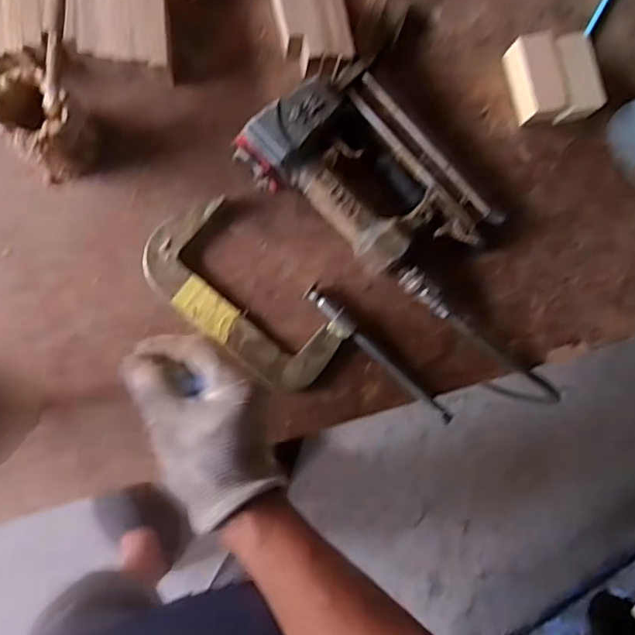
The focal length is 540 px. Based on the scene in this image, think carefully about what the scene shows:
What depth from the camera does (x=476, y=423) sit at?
1325 millimetres

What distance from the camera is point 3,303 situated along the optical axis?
52.1cm

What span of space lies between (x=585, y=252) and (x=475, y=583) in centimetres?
104.0

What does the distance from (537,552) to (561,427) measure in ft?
1.039

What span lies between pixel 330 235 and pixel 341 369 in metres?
0.138

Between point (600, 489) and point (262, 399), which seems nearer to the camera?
point (262, 399)

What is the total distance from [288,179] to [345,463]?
2.966 feet

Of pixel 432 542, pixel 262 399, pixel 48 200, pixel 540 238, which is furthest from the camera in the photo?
pixel 432 542

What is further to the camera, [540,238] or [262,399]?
[540,238]

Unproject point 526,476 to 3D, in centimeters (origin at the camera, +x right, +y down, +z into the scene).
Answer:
(52.4, 39.6, 134.3)

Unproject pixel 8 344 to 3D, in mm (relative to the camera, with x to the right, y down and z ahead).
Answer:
(-282, 24, 518)

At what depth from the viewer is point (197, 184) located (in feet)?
1.810

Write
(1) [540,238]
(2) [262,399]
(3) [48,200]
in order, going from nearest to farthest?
(2) [262,399] < (3) [48,200] < (1) [540,238]

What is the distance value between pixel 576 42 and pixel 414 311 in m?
0.330

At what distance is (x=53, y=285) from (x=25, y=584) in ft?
3.382

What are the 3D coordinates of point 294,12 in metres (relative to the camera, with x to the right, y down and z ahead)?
(-0.022, -0.299, 0.526)

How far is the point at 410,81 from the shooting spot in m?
0.577

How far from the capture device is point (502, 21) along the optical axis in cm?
59.0

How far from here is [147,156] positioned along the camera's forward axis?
1.796 ft

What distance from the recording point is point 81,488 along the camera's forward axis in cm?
52.5

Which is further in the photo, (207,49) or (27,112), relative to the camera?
(207,49)

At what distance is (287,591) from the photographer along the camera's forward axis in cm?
37.0

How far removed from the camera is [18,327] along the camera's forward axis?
52.3 cm
